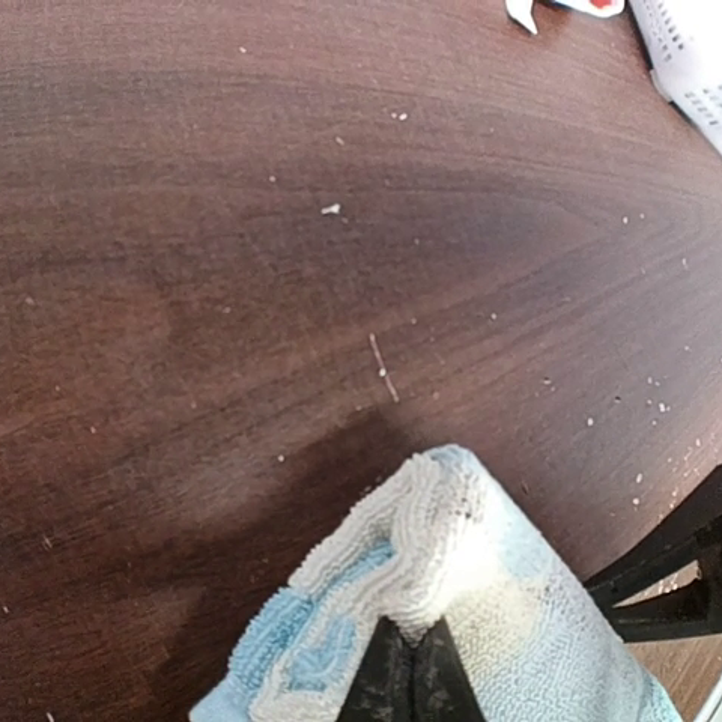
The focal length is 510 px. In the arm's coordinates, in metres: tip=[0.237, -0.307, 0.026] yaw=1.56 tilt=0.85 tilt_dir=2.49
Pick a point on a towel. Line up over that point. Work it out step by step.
Towel: at (438, 545)
Where the gripper would land: (353, 613)
Error right in the image: about 0.000 m
Error up in the image: about 0.021 m
Image right, in the arm's axes = (cos(yaw), sin(yaw)) = (cos(1.56), sin(1.56)) = (0.011, 1.000)
Image up, in the arm's axes = (-sin(yaw), cos(yaw)) = (-1.000, 0.011)
Move = error right * image right + error up * image up = 0.000 * (0.011, 1.000) + 0.021 * (-1.000, 0.011) = (-0.021, 0.000) m
Goal = tip + move = (0.237, -0.307) + (-0.021, 0.000) = (0.216, -0.307) m
Length of the move = sqrt((-0.021)^2 + 0.000^2) = 0.021 m
Lined up already (within 0.02 m)? 0.021 >= 0.02, so no
